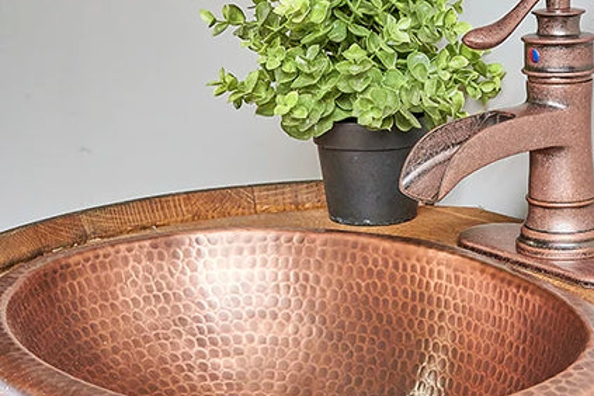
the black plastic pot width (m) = 0.07
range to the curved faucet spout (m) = 1.19
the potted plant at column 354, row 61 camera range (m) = 1.30
